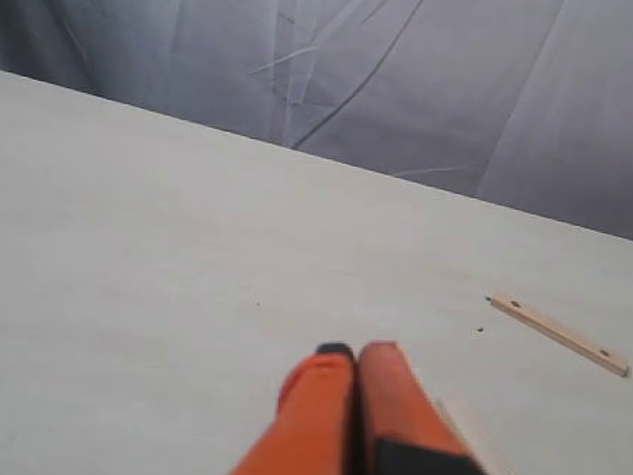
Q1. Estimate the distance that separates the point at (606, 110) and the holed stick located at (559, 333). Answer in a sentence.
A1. I get 38.0 centimeters.

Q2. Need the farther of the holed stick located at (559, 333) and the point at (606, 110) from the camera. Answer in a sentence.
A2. I think the point at (606, 110).

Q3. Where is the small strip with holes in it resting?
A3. The strip with holes is lying on the pale table.

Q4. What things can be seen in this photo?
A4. Orange and black gripper, pale table, light brown strips, grey sheet

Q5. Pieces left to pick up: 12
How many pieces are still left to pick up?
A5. There are 12 pieces left to pick up.

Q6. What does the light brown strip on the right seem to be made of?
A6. Wood

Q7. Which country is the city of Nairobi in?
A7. Kenya

